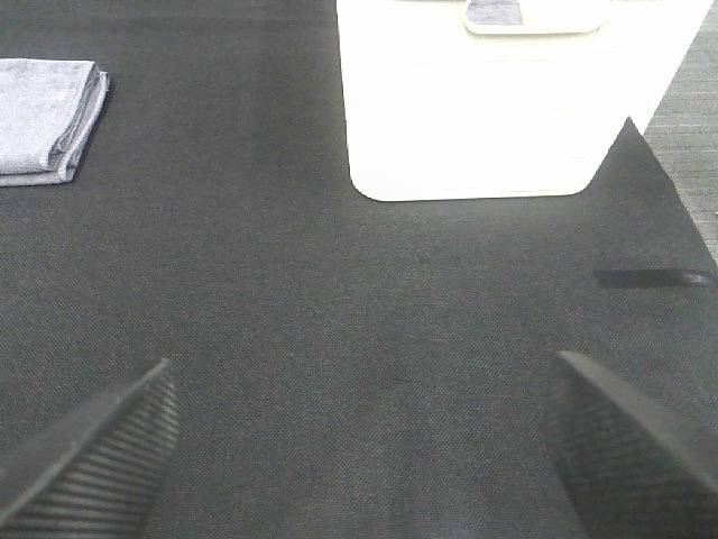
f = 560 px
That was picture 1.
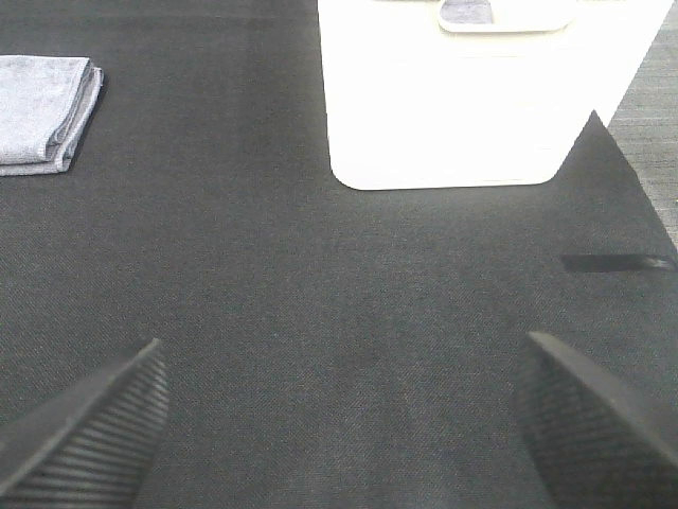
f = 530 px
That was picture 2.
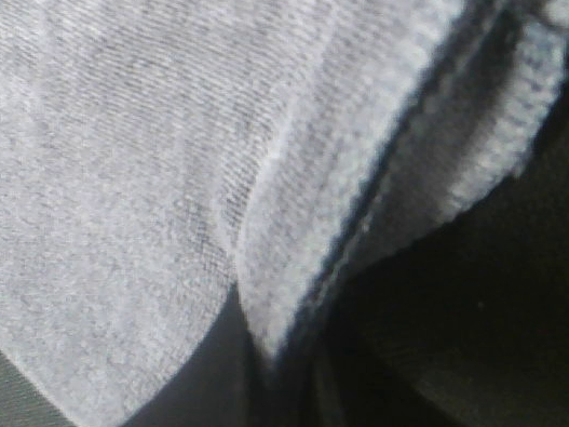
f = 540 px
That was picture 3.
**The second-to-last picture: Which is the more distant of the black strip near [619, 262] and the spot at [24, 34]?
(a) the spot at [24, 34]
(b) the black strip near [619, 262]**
a

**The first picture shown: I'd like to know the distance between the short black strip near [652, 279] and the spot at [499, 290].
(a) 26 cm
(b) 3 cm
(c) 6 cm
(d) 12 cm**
d

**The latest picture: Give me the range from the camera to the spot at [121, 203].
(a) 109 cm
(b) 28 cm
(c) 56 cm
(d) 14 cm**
d

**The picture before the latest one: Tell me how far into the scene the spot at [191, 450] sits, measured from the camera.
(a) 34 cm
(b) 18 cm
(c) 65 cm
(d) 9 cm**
a

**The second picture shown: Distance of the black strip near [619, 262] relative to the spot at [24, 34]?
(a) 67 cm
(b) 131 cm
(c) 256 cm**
a

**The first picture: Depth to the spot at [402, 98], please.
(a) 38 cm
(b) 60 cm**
a

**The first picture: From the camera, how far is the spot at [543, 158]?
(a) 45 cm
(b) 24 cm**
a

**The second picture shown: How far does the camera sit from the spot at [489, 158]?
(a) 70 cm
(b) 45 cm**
b

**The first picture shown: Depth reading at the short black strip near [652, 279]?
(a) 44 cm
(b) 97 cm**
a

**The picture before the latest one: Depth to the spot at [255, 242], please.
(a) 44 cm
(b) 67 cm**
a

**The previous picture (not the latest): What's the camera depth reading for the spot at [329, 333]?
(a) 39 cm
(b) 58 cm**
a

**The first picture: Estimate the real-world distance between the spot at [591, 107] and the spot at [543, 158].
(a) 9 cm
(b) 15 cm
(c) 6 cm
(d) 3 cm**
c

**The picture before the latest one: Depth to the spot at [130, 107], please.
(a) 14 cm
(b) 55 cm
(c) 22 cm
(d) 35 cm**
b

